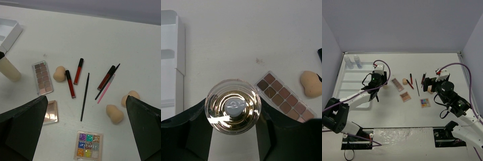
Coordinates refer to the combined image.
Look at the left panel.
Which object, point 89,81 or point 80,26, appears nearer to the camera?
point 89,81

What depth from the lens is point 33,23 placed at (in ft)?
1.99

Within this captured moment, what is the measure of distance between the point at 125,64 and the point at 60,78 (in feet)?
0.75

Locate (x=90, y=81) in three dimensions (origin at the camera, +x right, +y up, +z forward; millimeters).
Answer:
(32, -3, 442)

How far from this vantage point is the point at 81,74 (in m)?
0.46

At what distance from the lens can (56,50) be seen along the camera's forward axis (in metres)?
0.52

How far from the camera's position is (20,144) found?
94 mm

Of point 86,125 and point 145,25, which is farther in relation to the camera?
point 145,25

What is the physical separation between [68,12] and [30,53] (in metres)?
0.30

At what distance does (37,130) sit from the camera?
123 mm

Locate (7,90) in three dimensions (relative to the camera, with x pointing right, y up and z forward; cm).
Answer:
(-24.8, -3.5, 45.6)

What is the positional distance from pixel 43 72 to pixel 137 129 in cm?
40.9

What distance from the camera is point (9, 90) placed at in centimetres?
45.6

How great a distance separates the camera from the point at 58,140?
367 mm

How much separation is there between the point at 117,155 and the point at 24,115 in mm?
320

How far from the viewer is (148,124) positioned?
9.2cm

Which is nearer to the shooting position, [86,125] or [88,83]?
[86,125]
